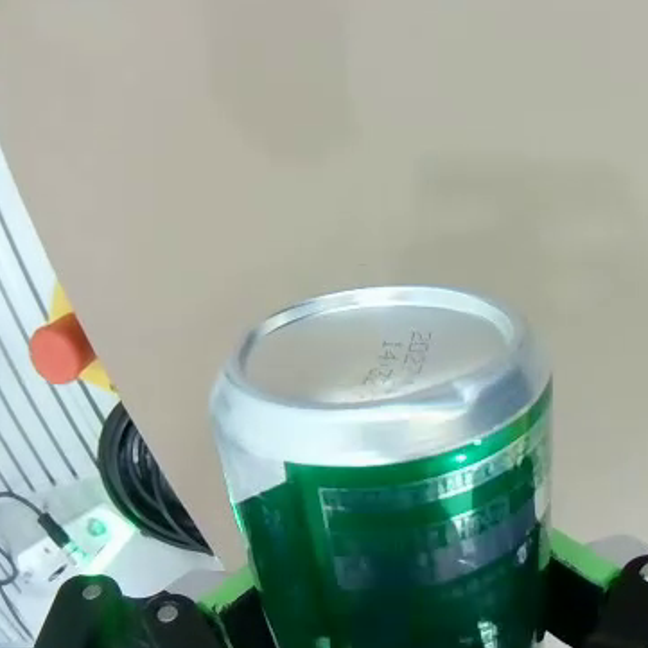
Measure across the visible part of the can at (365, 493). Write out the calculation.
Actual span ≈ 5.3 cm
Edges: (230, 493), (548, 493)
Span in the image = 548 - 230 = 318 px
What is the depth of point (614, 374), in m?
0.282
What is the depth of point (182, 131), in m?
0.265
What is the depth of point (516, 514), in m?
0.099
